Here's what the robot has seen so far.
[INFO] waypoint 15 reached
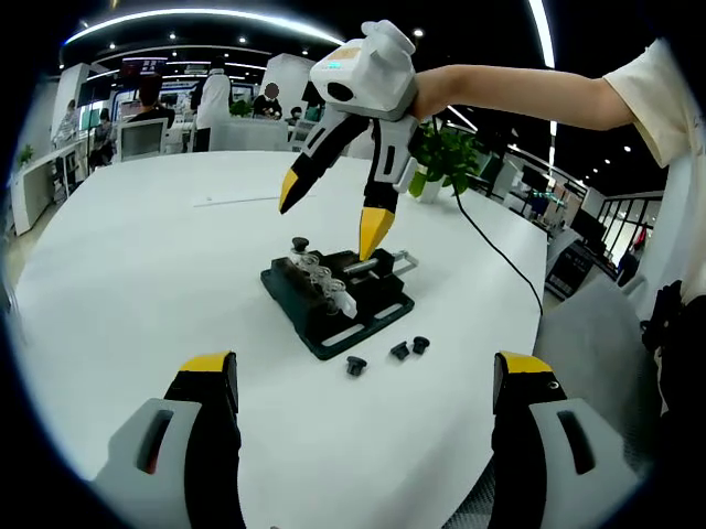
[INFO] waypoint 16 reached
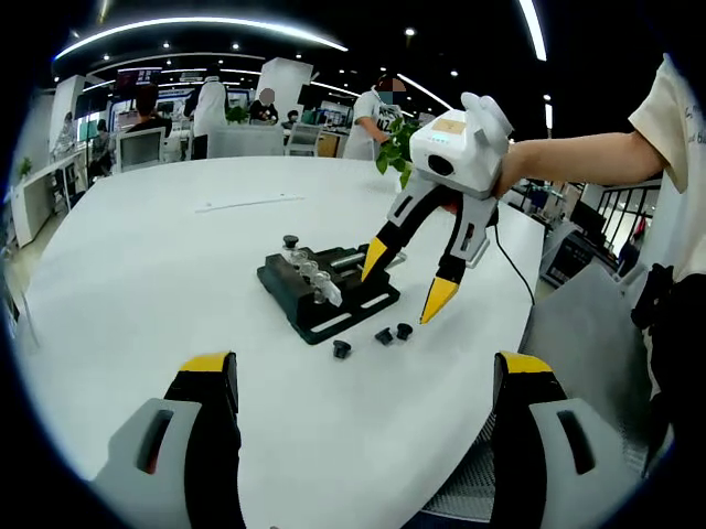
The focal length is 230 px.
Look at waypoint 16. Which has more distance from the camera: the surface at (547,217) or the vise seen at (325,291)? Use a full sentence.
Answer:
Given the vise seen at (325,291) and the surface at (547,217), the farther one from the lens is the surface at (547,217).
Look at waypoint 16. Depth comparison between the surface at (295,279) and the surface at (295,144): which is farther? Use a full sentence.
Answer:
Measured from the camera, the farther of the surface at (295,279) and the surface at (295,144) is the surface at (295,144).
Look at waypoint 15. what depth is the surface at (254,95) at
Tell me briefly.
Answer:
The camera depth at the surface at (254,95) is 420.1 centimeters.
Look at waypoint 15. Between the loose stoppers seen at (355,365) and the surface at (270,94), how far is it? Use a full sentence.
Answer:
The surface at (270,94) and the loose stoppers seen at (355,365) are 456.5 centimeters apart.
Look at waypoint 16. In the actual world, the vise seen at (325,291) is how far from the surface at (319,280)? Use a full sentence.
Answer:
From the vise seen at (325,291) to the surface at (319,280) it is 1.3 centimeters.
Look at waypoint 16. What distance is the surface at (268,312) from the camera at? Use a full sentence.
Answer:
Relative to the camera, the surface at (268,312) sits at a depth of 24.1 centimeters.
